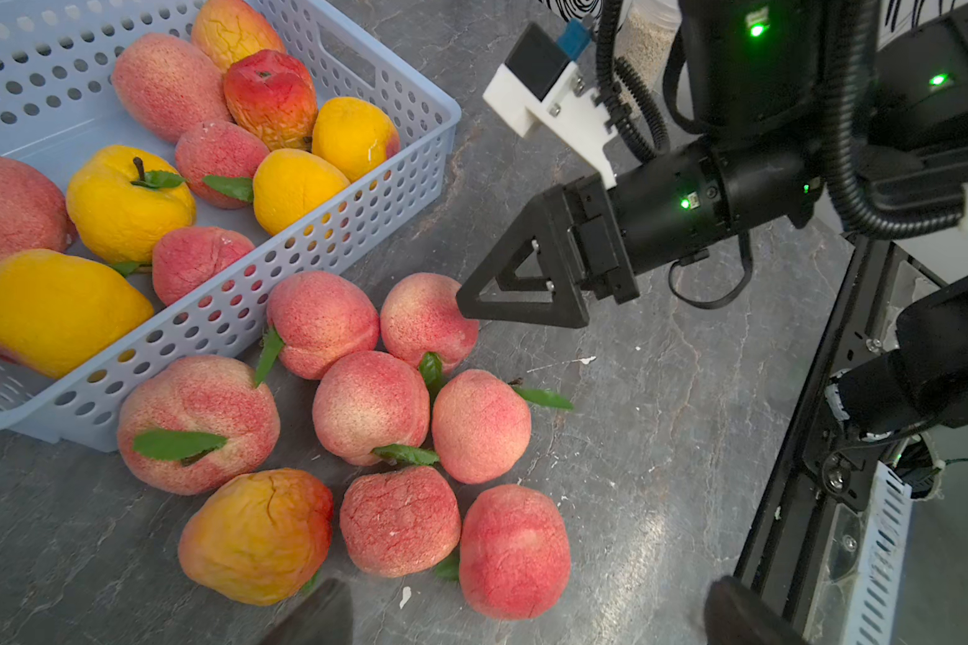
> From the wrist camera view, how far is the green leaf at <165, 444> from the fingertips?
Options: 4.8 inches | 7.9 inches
7.9 inches
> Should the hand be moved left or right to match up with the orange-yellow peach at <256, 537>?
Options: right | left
left
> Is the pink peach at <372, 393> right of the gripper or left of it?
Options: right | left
left
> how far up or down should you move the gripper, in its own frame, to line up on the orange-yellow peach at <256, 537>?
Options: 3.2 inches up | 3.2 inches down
3.2 inches down
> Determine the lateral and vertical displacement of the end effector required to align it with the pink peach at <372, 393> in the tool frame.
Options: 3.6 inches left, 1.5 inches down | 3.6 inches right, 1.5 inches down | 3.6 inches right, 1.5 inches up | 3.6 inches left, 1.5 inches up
3.6 inches left, 1.5 inches down
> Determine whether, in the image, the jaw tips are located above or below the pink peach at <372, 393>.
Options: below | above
below
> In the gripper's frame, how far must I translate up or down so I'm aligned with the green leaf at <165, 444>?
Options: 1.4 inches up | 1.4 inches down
1.4 inches down
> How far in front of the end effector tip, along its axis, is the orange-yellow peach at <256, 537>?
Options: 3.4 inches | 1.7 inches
3.4 inches
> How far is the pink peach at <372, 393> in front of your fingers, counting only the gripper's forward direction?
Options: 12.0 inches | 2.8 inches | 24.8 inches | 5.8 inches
5.8 inches
